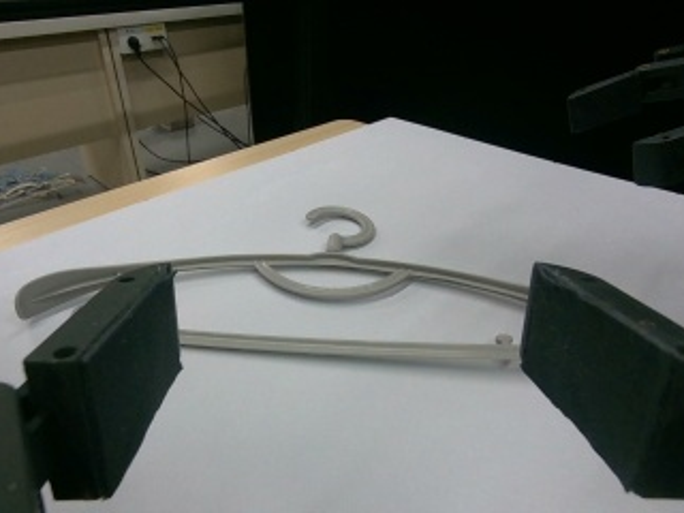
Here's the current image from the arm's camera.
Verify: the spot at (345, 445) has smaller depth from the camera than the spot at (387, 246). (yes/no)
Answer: Yes.
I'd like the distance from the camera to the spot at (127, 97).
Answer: I'd say 156.7 centimeters.
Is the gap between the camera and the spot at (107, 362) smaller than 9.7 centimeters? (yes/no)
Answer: Yes.
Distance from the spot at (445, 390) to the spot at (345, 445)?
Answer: My estimate is 7.0 centimeters.
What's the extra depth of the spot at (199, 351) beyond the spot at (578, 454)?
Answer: Roughly 4.9 centimeters farther from the camera.
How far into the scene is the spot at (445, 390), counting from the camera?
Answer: Approximately 27.2 centimeters.
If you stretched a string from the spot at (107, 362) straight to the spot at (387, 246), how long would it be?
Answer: Around 34.3 centimeters, point to point.
